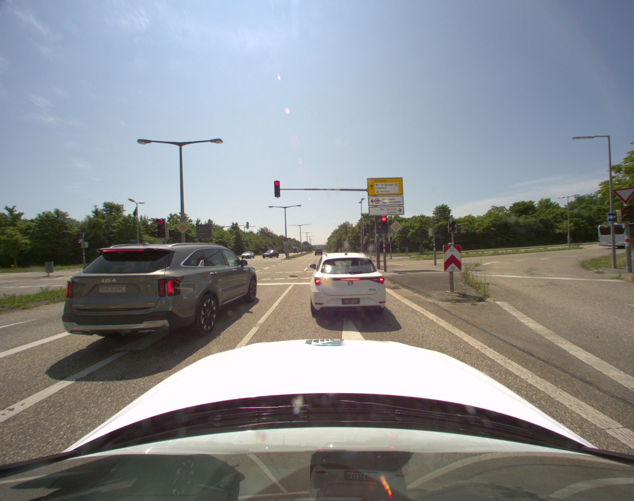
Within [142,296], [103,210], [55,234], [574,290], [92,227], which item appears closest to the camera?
[142,296]

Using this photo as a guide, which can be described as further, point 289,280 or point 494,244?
point 494,244

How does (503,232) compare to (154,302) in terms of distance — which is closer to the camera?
(154,302)

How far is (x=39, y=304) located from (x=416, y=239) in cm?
4786

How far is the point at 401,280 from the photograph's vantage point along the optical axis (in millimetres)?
10062

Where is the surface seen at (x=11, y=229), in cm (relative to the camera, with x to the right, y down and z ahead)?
(-5315, -330, 4074)

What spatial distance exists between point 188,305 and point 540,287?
10580mm

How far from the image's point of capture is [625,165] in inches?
664

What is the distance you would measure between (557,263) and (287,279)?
19130mm

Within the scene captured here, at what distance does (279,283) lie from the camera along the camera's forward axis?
35.6 ft

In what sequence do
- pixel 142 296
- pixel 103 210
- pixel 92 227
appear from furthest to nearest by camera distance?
pixel 103 210 → pixel 92 227 → pixel 142 296

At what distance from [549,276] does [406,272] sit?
20.7 ft

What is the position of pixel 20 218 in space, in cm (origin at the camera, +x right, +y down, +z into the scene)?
(-5596, -567, 4417)

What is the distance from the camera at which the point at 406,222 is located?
64.0 meters

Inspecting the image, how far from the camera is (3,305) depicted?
6563 millimetres

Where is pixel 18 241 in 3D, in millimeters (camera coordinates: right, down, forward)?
(-45938, -1111, 36000)

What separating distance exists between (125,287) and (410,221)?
58.6m

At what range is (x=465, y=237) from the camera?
55173 mm

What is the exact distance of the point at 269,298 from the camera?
24.5ft

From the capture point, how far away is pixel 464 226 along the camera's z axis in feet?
181

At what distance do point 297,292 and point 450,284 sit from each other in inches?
213

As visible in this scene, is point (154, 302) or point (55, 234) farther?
point (55, 234)

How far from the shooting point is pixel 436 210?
185 feet
